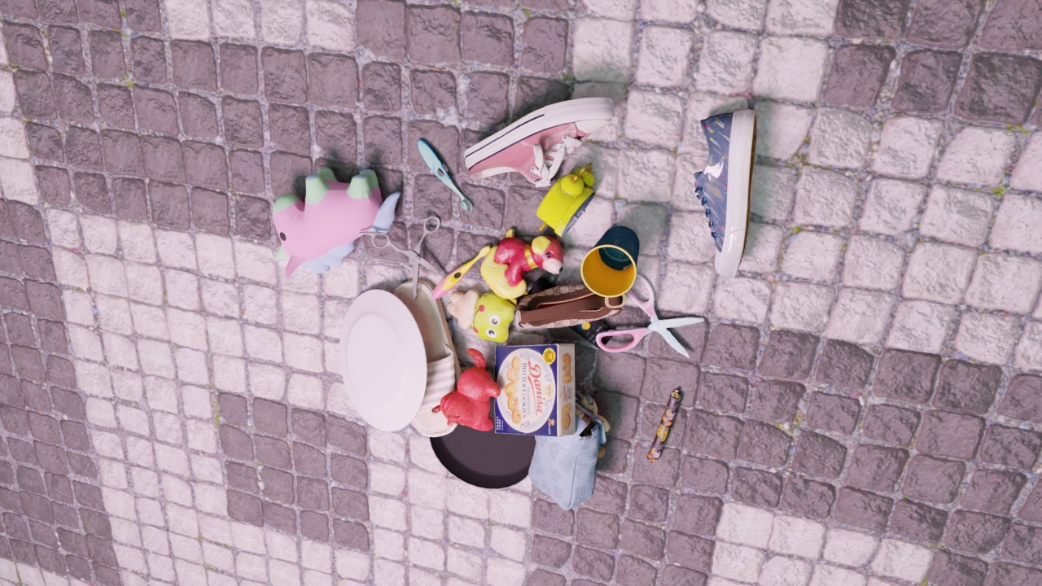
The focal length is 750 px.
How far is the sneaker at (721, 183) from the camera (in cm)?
103.4
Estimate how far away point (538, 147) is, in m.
1.023
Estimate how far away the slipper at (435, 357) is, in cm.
126.4
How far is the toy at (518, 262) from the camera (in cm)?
116.4
